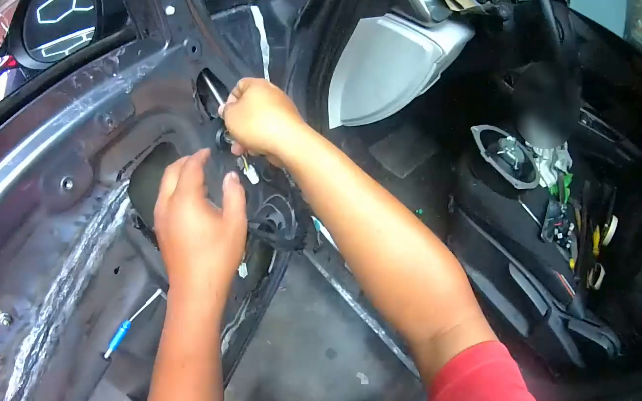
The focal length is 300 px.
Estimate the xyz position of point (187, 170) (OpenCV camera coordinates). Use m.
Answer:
(-0.128, -0.031, 0.272)

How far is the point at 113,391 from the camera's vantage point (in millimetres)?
243

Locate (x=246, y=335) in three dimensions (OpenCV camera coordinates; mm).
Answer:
(-158, 297, 601)

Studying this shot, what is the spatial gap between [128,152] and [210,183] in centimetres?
14.1

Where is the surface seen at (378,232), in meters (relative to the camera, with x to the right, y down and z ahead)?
(0.055, 0.029, 0.281)

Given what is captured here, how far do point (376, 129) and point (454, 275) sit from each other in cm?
97.2

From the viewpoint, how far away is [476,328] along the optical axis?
0.806 ft

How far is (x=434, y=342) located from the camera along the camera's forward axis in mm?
265

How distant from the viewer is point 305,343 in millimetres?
1024

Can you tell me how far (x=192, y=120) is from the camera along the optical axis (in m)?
0.329

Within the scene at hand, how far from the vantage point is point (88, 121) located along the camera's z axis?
0.601 feet

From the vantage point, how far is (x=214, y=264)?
0.253 metres

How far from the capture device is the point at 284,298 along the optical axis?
111.1 centimetres

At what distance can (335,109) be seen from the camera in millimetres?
700

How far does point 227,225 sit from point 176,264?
6.1 cm
